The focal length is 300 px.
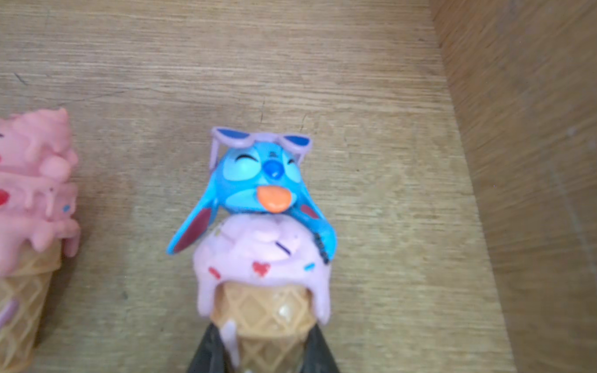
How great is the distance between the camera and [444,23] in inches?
5.66

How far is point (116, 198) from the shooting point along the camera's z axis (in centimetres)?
10.6

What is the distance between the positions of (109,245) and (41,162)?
0.035 metres

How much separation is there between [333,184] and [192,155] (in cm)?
5.8

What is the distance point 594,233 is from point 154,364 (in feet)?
0.422

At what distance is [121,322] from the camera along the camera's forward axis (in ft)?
0.313

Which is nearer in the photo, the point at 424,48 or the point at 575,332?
the point at 575,332

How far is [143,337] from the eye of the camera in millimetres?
95

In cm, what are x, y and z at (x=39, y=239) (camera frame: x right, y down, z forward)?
(-7.6, 1.5, 7.9)

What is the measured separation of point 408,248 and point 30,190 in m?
0.126

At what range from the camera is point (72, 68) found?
120mm

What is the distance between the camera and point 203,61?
0.427ft

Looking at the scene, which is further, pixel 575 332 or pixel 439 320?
pixel 439 320

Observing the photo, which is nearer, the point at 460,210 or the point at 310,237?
the point at 310,237

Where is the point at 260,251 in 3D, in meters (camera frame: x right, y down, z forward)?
(-0.010, 0.015, 0.071)

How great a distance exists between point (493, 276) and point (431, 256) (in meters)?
0.022

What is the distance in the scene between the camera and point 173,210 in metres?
0.108

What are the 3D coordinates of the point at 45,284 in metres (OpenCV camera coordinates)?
(-0.081, 0.029, 0.087)

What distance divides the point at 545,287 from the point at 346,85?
0.095 metres

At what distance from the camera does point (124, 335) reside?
0.310 ft

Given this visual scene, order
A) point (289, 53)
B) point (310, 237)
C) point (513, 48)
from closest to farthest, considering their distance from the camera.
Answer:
point (310, 237) → point (513, 48) → point (289, 53)

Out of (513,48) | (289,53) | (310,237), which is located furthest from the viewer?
(289,53)

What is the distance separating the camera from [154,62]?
12.6 centimetres
